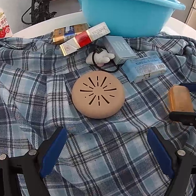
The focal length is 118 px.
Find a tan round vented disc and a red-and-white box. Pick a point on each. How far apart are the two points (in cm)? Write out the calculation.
Tan round vented disc: pixel (98, 94), depth ≈ 17.5 cm
Red-and-white box: pixel (86, 38), depth ≈ 18.0 cm
Difference in the image plane ≈ 9.6 cm
Depth difference = 18.0 − 17.5 = 0.5 cm
Straight-line distance = √(difference in the image plane² + depth difference²) = √(9.6² + 0.5²) = 9.6 cm
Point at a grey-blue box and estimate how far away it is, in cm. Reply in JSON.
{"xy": [120, 49], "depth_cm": 20.6}
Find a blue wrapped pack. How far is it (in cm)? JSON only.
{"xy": [145, 66], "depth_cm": 19.7}
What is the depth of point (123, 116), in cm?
17.4
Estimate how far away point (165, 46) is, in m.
0.230
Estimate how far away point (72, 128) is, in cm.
14.7
